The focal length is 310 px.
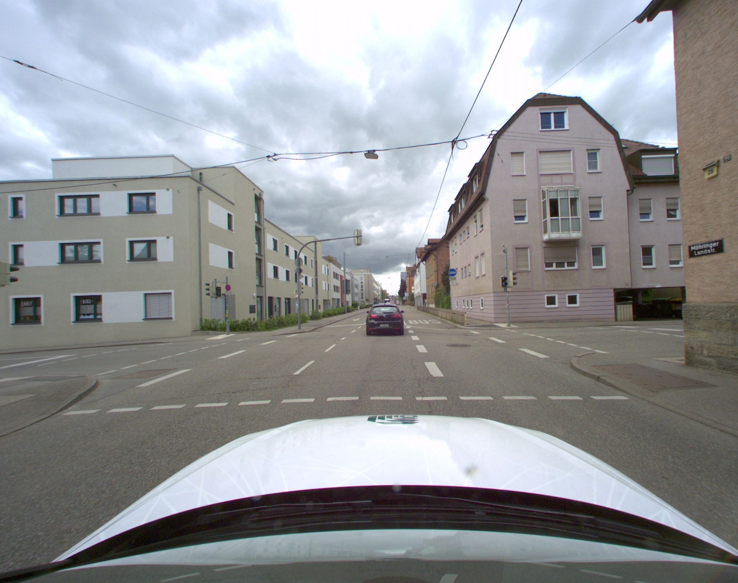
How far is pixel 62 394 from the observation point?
19.4 feet

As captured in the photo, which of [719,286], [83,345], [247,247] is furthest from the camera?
[247,247]

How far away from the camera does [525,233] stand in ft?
58.0

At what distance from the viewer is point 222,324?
19.2 metres

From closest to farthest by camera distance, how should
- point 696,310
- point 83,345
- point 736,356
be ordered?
point 736,356 < point 696,310 < point 83,345

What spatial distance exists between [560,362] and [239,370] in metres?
7.70

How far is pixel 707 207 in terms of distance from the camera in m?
5.28

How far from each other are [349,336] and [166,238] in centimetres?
1350

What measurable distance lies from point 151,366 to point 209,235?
14.5m

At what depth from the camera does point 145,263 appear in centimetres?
1954

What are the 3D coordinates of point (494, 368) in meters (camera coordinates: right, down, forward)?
(2.87, 1.72, 6.80)

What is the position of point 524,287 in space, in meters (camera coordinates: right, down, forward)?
(9.17, -0.25, 17.56)

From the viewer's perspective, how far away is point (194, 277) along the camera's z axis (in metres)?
19.8

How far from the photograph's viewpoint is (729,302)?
16.2 ft

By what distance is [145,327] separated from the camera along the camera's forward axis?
1936 cm

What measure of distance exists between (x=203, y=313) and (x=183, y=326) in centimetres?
152

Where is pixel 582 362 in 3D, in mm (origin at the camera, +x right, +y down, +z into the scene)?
(4785, 1571, 6569)

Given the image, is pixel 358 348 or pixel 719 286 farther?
pixel 358 348

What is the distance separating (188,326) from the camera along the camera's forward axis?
19.1 metres

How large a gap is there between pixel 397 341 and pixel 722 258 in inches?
347

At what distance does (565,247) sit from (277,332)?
17.5 meters

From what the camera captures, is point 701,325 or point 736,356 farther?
point 701,325

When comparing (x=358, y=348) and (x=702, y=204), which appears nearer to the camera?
(x=702, y=204)
